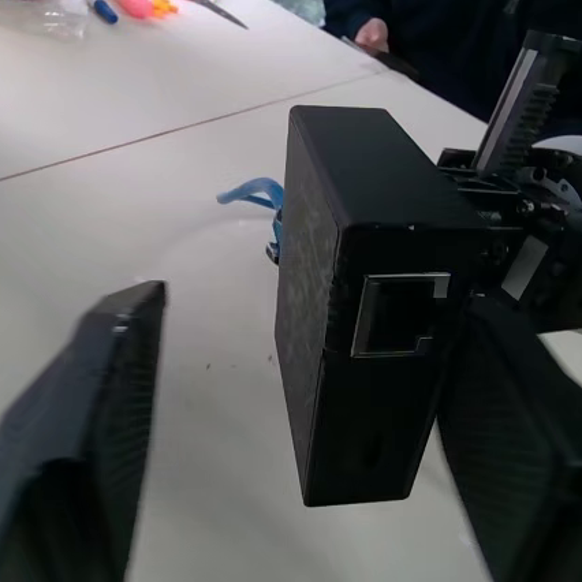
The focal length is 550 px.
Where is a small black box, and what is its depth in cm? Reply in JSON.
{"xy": [383, 241], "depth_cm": 7.3}
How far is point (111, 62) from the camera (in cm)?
40.5
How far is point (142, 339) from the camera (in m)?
0.081
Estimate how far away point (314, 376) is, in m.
0.087
